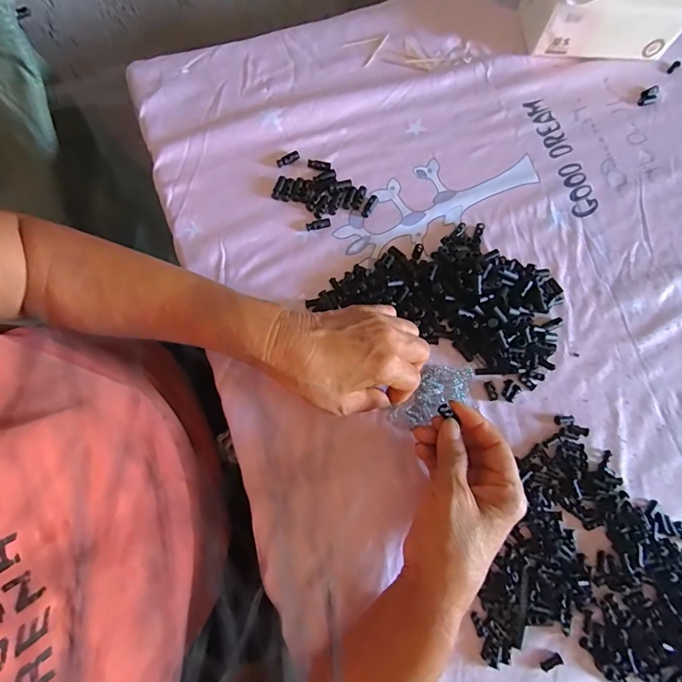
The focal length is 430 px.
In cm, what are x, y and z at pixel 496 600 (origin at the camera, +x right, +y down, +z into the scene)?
(12.2, 20.4, 34.0)

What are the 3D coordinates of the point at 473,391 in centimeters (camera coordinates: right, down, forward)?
(12.1, 4.6, 39.2)

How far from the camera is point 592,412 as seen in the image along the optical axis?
0.391 meters

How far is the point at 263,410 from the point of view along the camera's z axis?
0.390 m

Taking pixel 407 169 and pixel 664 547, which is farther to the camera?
pixel 407 169

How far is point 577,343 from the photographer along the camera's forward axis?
41.0 cm

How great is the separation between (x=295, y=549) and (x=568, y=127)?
0.523 meters

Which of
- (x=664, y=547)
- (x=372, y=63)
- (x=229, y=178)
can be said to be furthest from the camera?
(x=372, y=63)

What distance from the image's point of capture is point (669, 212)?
1.504 feet

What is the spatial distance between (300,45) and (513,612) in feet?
1.990

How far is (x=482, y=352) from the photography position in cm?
39.8

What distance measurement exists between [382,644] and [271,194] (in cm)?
39.8

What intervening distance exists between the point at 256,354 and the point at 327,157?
25.9cm

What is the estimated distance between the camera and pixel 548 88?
1.632 ft

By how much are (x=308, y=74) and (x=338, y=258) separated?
233 millimetres

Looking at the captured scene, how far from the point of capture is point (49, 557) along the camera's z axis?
0.222 m

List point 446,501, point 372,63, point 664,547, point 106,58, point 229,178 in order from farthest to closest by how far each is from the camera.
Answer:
point 106,58, point 372,63, point 229,178, point 664,547, point 446,501

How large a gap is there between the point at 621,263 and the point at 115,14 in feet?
2.661

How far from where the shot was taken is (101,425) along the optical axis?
279mm

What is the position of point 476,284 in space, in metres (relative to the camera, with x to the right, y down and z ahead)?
(0.125, -0.052, 0.397)

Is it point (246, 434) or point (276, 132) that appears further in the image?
point (276, 132)

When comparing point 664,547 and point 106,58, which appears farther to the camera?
point 106,58

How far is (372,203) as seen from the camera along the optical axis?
445 millimetres
